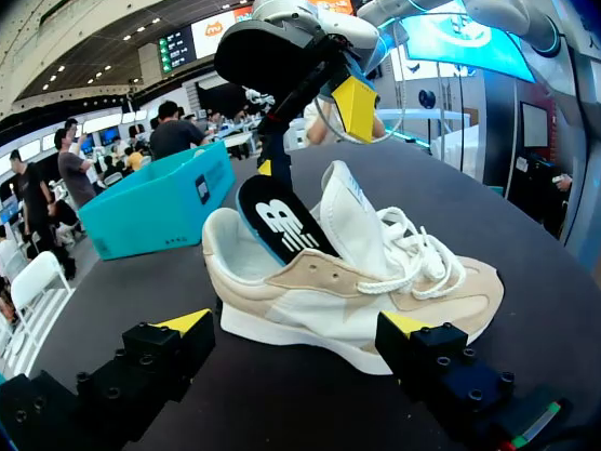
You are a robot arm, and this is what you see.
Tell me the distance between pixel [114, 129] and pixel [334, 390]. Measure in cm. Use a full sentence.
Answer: The 3D distance between pixel [114, 129] and pixel [334, 390] comes to 792.0 cm.
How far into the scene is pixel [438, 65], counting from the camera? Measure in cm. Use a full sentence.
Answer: The estimated depth of pixel [438, 65] from the camera is 94.8 cm.
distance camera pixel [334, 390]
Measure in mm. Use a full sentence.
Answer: The camera sees pixel [334, 390] at a depth of 152 mm.
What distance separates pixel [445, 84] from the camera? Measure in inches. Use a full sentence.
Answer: Pixel [445, 84] is at a depth of 99.2 in.
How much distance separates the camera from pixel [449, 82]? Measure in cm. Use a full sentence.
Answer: From where the picture was taken, pixel [449, 82] is about 234.2 cm away.
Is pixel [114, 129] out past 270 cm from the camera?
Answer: yes
